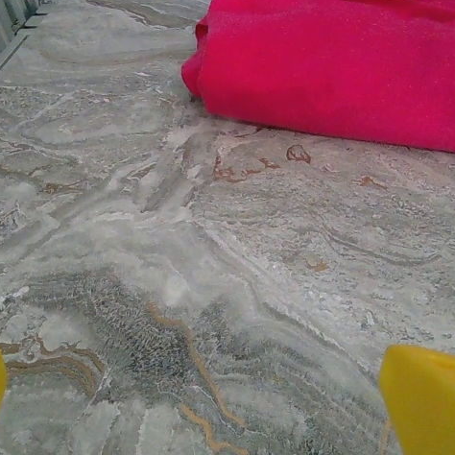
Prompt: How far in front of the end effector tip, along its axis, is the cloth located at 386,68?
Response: About 14.5 cm.

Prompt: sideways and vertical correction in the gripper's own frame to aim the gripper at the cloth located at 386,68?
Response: 10.3 cm to the right, then 6.1 cm up.

